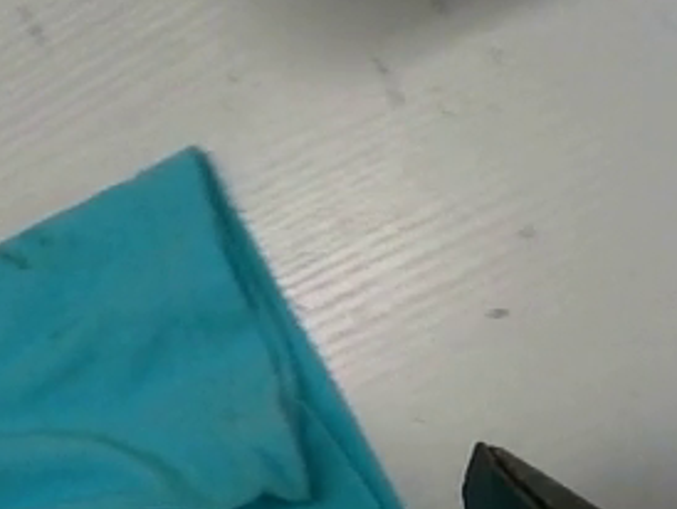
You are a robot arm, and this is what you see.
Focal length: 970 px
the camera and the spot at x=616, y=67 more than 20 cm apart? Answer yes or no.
Yes
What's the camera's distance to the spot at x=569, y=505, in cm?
11.8 cm
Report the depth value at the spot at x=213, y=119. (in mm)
270 mm
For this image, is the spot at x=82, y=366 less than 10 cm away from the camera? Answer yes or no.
No
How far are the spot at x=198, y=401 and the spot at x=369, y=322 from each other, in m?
0.050 m
